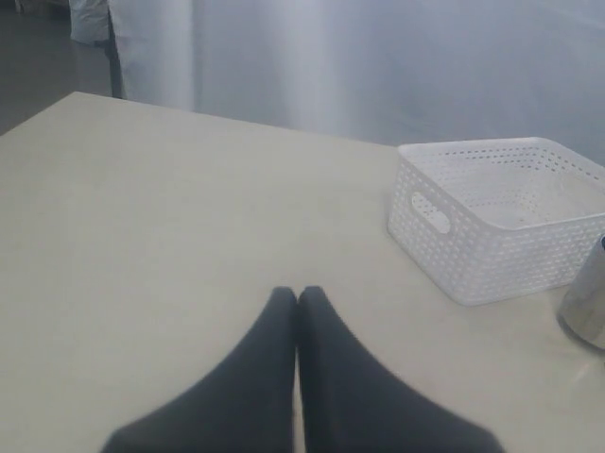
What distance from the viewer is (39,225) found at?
1.382 ft

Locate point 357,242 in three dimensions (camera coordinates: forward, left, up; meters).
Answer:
(0.474, -0.058, -0.037)

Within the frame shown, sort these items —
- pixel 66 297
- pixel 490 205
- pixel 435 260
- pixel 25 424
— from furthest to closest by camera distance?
pixel 490 205, pixel 435 260, pixel 66 297, pixel 25 424

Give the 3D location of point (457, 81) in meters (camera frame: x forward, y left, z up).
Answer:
(0.908, -0.303, 0.241)

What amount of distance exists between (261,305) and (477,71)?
28.34 inches

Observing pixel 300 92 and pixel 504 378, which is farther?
pixel 300 92

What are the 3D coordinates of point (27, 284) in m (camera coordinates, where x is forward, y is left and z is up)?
(0.360, 0.209, -0.060)

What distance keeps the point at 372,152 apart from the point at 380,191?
0.112 meters

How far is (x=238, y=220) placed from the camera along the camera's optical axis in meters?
0.476

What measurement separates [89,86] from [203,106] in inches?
82.52

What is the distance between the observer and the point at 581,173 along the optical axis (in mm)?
496

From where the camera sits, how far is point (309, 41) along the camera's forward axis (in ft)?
2.820

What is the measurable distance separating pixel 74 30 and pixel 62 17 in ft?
0.921

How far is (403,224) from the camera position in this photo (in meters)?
0.467

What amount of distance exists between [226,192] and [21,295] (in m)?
0.226

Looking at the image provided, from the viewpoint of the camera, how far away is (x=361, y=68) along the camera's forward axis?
0.896 meters

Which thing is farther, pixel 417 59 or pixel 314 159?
pixel 417 59

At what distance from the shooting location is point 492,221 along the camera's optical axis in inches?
20.00

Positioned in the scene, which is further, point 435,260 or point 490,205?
point 490,205

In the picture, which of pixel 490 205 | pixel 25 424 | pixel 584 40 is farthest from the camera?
pixel 584 40

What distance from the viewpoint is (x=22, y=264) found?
37.6 centimetres

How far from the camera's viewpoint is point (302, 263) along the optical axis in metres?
0.432

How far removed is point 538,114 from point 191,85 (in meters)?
0.683
